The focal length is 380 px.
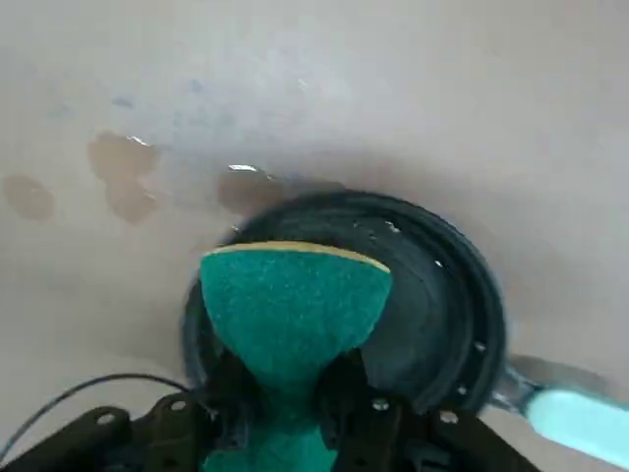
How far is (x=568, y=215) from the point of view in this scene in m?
0.196

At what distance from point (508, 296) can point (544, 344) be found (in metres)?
0.039

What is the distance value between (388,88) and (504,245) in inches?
4.01

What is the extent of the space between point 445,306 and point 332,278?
0.110m

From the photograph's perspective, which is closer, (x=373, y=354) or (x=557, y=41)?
(x=557, y=41)

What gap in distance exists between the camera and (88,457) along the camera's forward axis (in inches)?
3.35

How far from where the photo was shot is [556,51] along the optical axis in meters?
0.176

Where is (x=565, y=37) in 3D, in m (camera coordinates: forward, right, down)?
(0.174, 0.115, -0.093)

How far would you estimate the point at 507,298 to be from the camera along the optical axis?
0.210 metres

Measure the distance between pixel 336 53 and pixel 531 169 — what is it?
11.3 cm

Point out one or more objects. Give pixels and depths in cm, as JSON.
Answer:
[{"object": "sponge", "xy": [293, 305], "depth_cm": 12.2}]

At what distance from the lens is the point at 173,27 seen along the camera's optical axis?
0.180 metres

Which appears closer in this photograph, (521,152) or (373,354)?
(521,152)

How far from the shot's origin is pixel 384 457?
80 millimetres

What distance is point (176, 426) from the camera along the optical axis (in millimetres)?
89

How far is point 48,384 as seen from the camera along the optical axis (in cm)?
23.8

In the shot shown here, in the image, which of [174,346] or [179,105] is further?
[174,346]

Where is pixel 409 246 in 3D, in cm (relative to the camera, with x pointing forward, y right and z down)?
(20.1, 4.8, 0.3)
